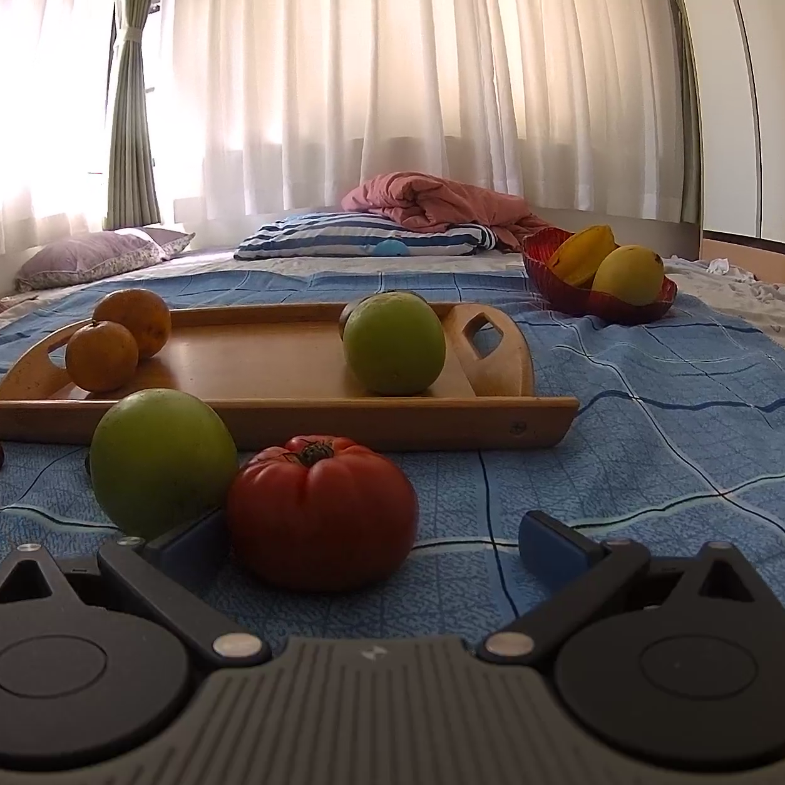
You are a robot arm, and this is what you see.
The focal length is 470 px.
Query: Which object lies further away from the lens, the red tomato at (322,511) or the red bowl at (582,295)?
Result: red bowl
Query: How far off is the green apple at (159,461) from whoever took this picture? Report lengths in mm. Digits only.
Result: 143
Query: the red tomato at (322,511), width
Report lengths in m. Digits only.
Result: 0.059
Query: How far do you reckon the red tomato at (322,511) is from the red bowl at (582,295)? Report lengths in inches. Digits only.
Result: 18.6
